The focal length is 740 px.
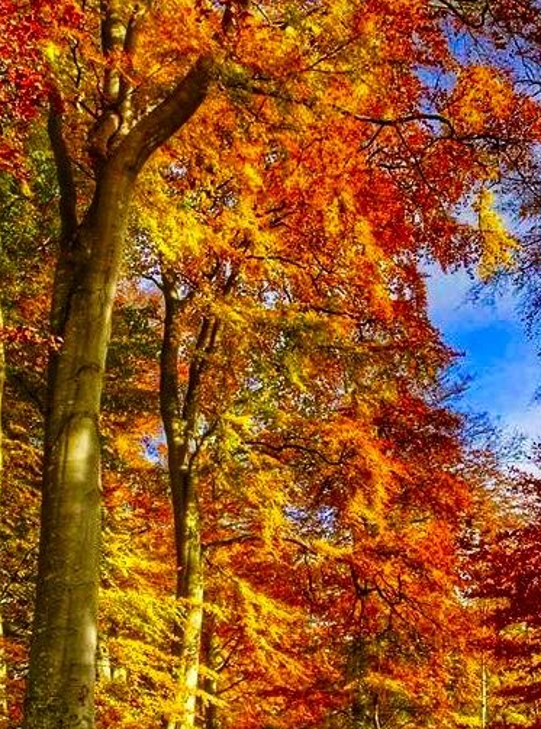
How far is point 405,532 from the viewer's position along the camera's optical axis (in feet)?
58.9

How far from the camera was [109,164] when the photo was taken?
9.28m

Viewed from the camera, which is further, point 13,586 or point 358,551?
point 358,551

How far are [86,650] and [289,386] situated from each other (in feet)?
33.7

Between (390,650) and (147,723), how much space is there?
8141 mm

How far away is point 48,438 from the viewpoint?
333 inches

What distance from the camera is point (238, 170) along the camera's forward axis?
13654 millimetres

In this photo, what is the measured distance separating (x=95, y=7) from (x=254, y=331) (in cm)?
726

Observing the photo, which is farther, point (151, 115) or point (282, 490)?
point (282, 490)

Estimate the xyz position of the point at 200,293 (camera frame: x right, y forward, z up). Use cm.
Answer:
(-154, 1698, 156)

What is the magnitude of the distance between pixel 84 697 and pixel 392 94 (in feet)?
32.8

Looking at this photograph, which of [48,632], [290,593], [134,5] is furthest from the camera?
[290,593]

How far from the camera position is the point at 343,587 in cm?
1831

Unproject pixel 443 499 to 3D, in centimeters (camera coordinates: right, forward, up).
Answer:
(458, 1925, -358)

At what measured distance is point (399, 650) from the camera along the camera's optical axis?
18.3 meters

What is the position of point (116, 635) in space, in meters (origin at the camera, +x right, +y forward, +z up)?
(-2.88, 13.79, -5.09)

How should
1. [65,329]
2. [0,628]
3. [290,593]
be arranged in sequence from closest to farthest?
[65,329] < [0,628] < [290,593]

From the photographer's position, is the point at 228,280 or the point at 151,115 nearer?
the point at 151,115

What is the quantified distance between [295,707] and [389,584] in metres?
11.3

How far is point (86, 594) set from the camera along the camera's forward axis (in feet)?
25.1

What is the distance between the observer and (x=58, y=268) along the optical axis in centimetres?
937

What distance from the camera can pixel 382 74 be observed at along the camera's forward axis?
10.9 m

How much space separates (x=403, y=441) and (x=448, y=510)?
2238 mm
